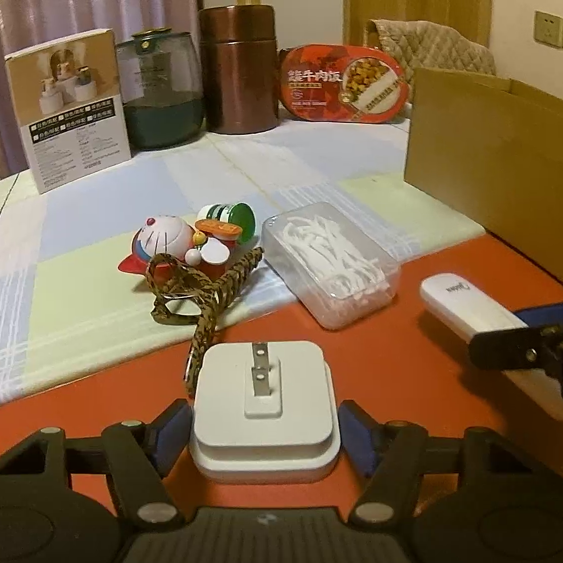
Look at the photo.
The estimated distance from the brown cylindrical canister at pixel <238, 37> to the white plug adapter at pixel <263, 407> is forty-eight centimetres.
The true width of the white plug adapter at pixel <263, 407> is five centimetres.
Of the white plug adapter at pixel <263, 407> and the brown cylindrical canister at pixel <238, 37>, the one in front from the camera's view is the white plug adapter.
